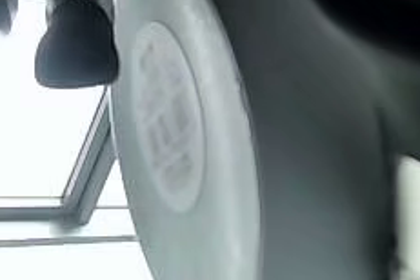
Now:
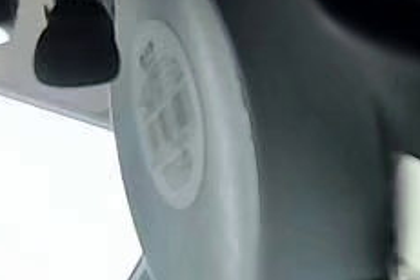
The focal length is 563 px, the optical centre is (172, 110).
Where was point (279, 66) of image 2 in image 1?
moved
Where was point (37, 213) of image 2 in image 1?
out of view
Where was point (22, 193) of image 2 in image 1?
out of view
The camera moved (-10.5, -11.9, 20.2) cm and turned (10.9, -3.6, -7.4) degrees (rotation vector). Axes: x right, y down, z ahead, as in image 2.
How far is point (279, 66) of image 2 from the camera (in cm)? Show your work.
Match in image 1: it moved, so can't triangulate
Estimated depth ≈ 8.9 cm
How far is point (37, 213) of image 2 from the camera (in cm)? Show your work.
Match in image 1: out of view, so can't triangulate
Estimated depth ≈ 204.2 cm
